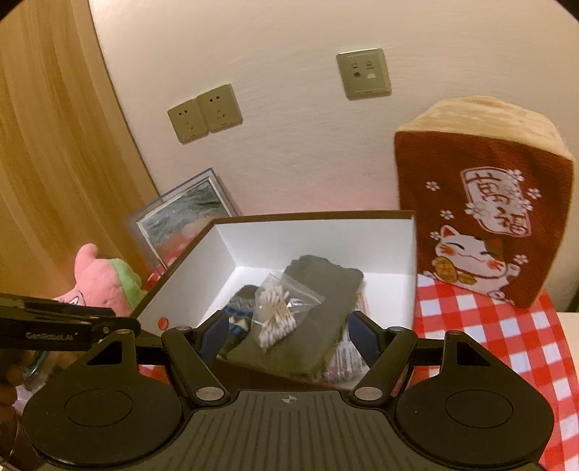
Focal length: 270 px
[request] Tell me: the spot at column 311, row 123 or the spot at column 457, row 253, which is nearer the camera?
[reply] The closer one is the spot at column 457, row 253.
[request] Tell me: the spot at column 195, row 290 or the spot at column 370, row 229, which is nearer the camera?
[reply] The closer one is the spot at column 370, row 229.
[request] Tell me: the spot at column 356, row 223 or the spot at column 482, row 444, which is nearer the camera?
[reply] The closer one is the spot at column 482, row 444.
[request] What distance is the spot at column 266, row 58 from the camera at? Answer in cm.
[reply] Maybe 40.7cm.
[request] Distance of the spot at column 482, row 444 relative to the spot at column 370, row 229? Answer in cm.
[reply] approx 34.4cm
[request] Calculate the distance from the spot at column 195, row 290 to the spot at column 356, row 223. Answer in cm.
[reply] Around 27.8cm.
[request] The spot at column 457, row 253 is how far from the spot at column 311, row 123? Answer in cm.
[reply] Looks like 34.6cm.
